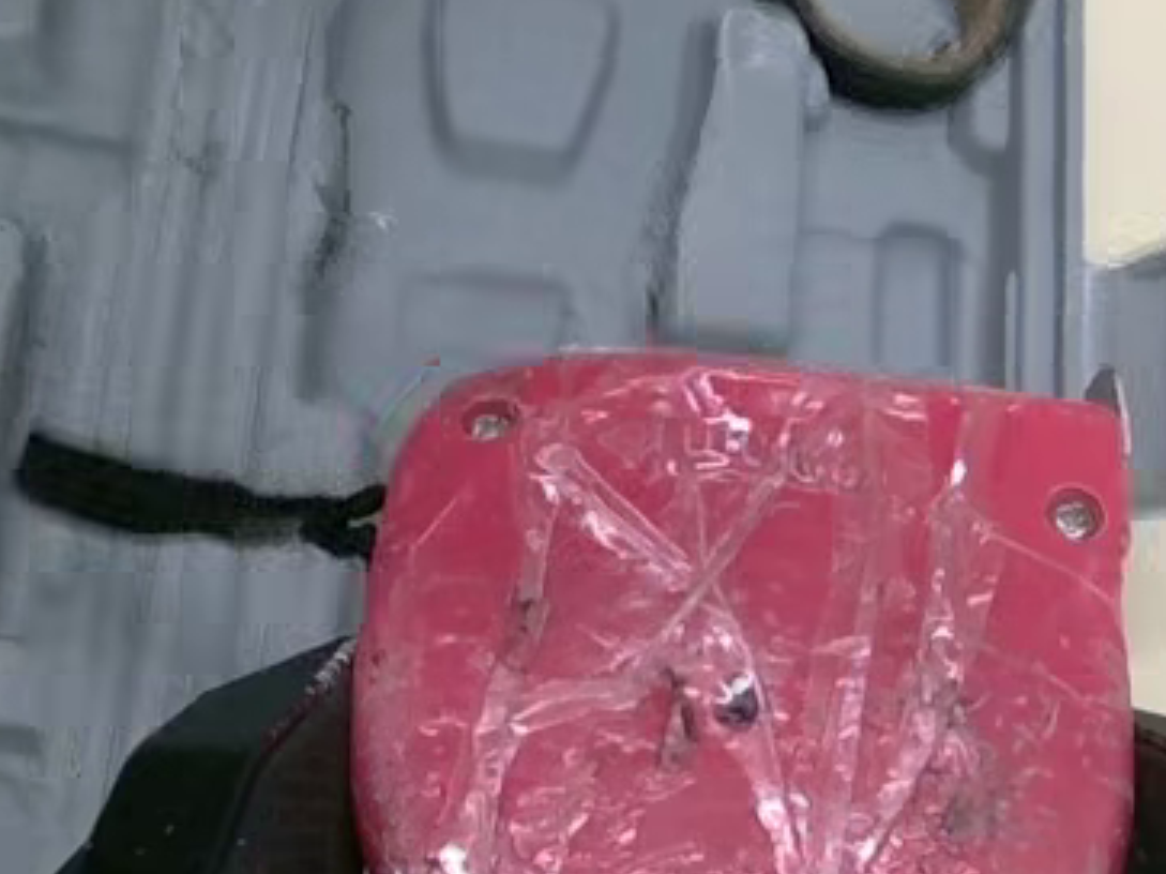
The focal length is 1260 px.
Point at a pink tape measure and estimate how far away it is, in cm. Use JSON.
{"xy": [746, 740], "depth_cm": 8.9}
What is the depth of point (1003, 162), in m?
0.195
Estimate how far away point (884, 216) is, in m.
0.193
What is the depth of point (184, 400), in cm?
15.9
